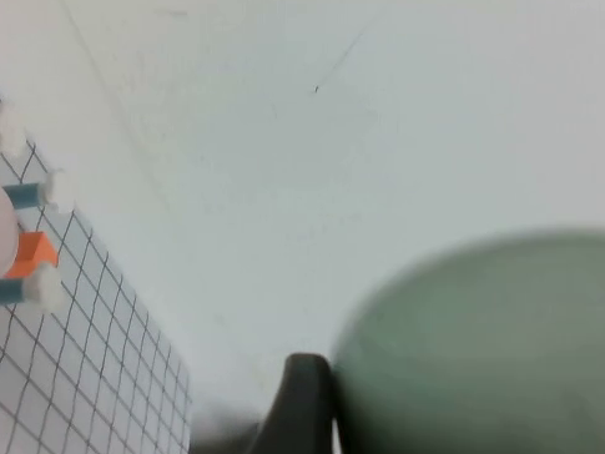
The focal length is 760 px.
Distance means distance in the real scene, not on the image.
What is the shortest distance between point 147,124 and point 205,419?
23.36 inches

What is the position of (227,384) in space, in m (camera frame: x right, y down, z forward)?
(-0.109, 0.230, 1.104)

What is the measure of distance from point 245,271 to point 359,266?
0.450ft

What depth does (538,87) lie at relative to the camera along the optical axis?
69.1 centimetres

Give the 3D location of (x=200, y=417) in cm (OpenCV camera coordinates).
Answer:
(-15.8, 29.5, 117.6)

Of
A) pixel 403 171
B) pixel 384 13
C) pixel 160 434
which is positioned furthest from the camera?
pixel 160 434

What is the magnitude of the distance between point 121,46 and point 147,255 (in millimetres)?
299

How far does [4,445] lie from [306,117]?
1.350 ft

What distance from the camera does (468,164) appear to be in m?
0.76

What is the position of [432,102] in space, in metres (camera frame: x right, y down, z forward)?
(0.120, -0.115, 0.706)

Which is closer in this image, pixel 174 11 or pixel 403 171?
pixel 174 11

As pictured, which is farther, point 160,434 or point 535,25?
point 160,434

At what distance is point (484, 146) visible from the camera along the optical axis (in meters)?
0.74

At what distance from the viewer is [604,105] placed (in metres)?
0.70

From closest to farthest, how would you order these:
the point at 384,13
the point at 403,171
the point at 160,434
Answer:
the point at 384,13 < the point at 403,171 < the point at 160,434

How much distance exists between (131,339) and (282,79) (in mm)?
440

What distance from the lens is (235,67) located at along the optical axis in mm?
686

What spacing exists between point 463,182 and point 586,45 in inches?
7.15

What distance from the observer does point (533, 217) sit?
2.674 ft

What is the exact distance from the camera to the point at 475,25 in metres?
0.65

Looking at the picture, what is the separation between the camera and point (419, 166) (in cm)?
76.4

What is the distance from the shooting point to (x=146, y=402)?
0.98 m
